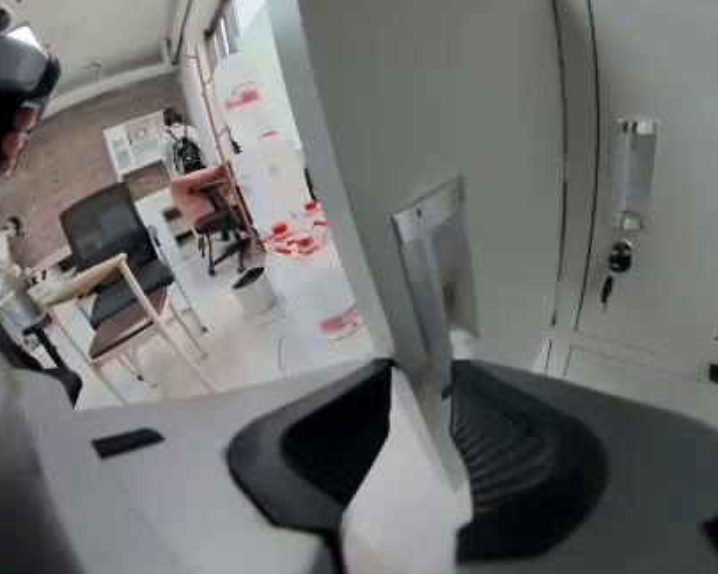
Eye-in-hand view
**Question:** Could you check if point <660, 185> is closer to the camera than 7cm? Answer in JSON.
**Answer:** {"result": false}

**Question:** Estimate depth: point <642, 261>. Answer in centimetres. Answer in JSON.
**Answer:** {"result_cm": 18}

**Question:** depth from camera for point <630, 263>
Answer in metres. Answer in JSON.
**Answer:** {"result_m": 0.18}

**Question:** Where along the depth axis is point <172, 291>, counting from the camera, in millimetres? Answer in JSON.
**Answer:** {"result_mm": 2365}

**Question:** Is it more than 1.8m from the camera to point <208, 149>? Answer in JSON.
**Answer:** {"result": true}

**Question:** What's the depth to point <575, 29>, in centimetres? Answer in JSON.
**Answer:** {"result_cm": 11}

